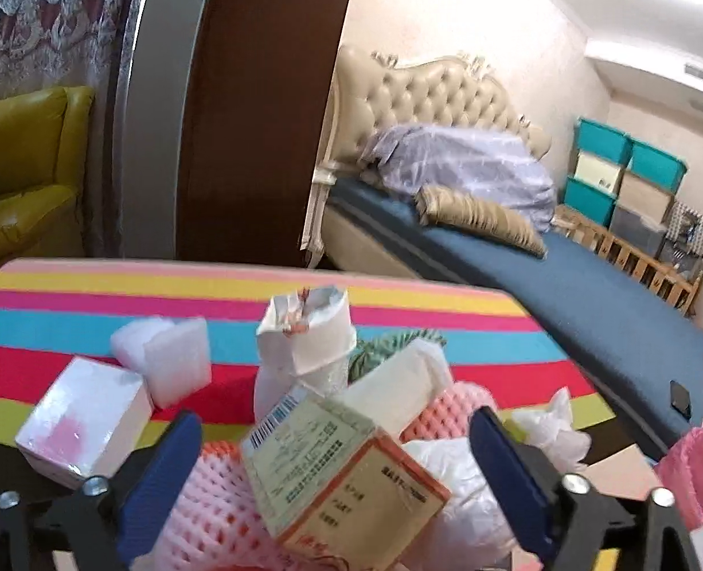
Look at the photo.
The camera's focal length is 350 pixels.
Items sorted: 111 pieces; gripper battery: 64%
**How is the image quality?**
The picture is a little soft and grainy, but the main objects are clear enough to make out.

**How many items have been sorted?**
111 pieces

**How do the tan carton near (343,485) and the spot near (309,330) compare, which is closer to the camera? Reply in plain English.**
Comparing the tan carton near (343,485) with the spot near (309,330), the nearer to the camera is the tan carton.

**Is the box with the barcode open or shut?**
Shut

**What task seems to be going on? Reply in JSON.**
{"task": "picking up or sorting items on a table"}

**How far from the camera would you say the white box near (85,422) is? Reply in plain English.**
The estimated depth of the white box near (85,422) from the camera is 16.2 cm.

